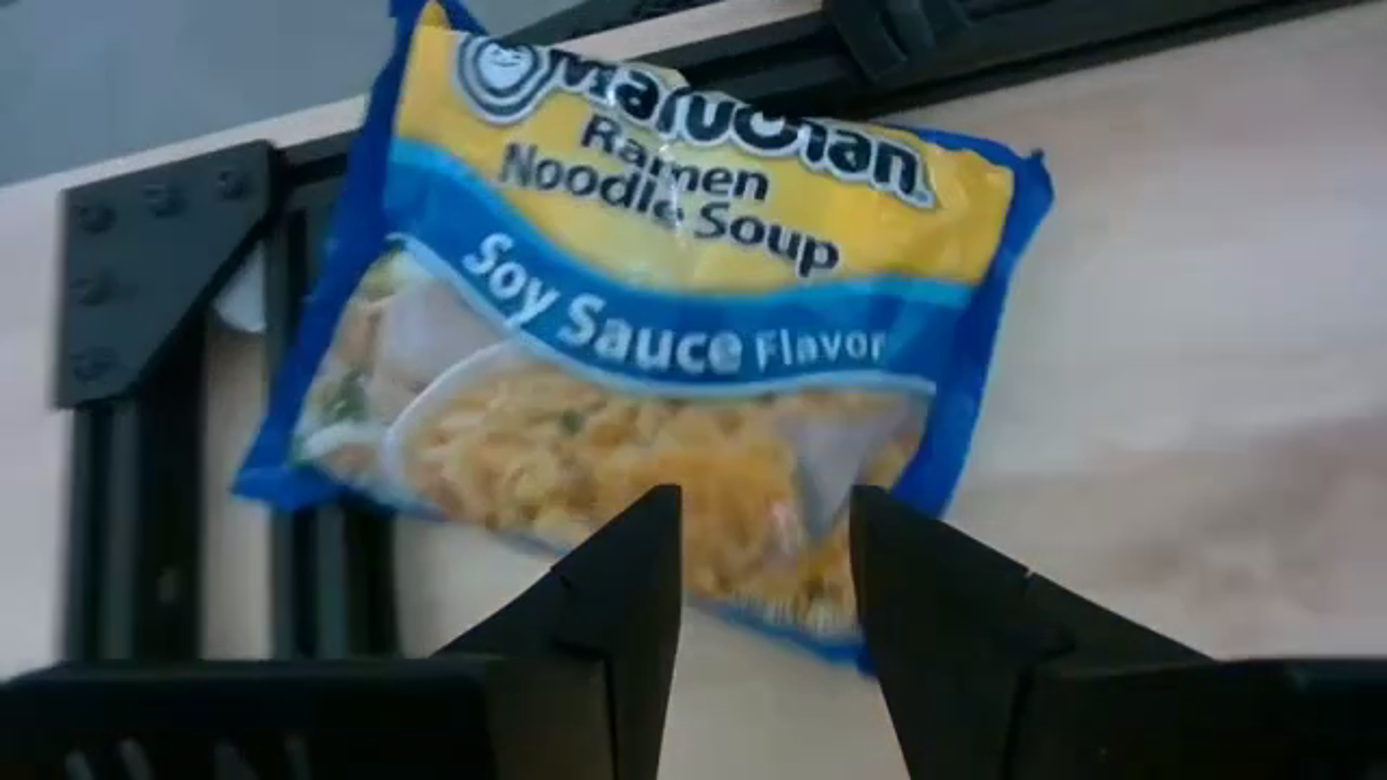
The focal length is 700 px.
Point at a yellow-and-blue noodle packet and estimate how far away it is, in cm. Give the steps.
Position in the image: (662, 284)
Opposite edges: (328, 239), (976, 417)
Apparent size = √((976 − 328)² + (417 − 239)²) = 672 px
Real size ≈ 14.9 cm
Distance from the camera = focal length × real size ÷ apparent size = 700 × 14.9 ÷ 672 = 15.5 cm
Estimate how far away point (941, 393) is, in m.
0.148
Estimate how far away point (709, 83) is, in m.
0.197
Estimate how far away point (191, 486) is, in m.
0.189
